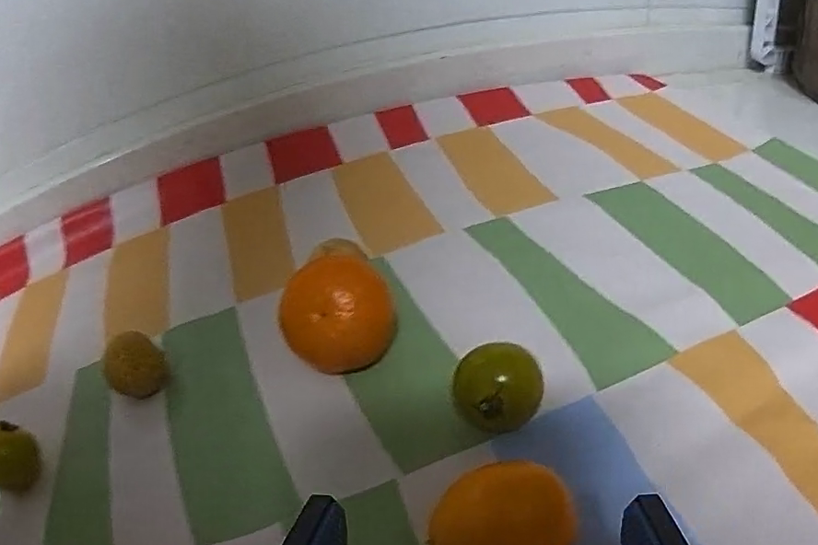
Query: Regardless of apparent size in the photo, which is smaller, the small orange fruit near <339, 319> or the green fruit near <498, 377>?
Result: The green fruit
Query: Pick the small orange fruit near <339, 319> as your reference: is the green fruit near <498, 377> to the left or to the right in the frame?
Result: Right
